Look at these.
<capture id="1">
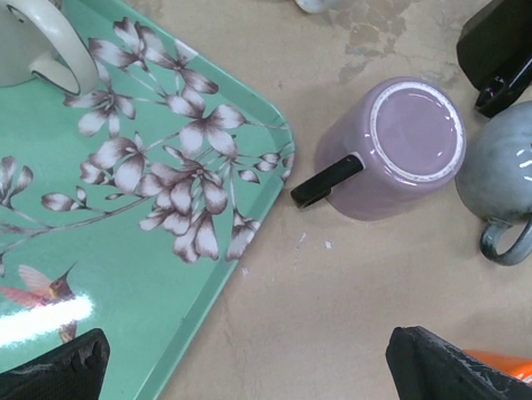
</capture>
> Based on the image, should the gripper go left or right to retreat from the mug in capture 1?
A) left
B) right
A)
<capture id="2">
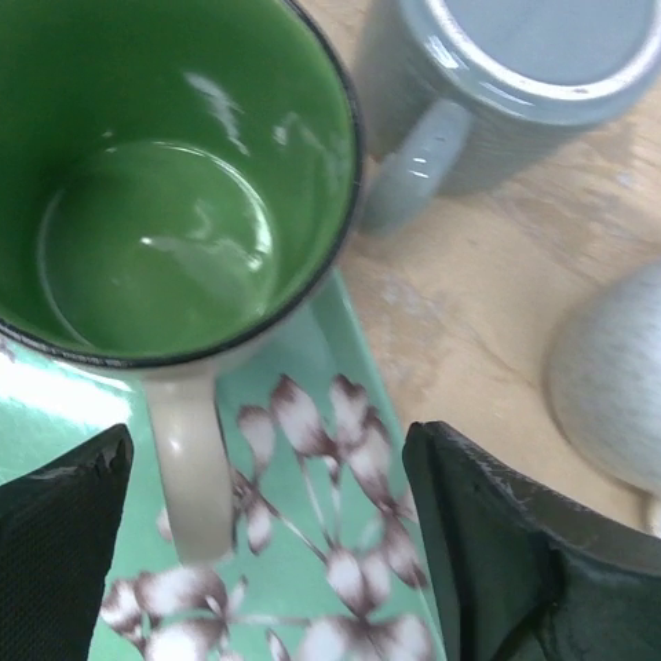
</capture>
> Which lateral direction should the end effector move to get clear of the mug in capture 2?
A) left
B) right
A)
